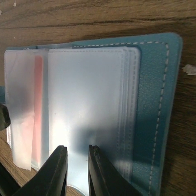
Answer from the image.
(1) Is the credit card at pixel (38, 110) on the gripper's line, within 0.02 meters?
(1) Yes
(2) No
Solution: (2) No
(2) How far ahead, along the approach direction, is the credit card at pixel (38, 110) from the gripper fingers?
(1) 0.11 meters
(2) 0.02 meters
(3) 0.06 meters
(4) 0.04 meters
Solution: (4) 0.04 meters
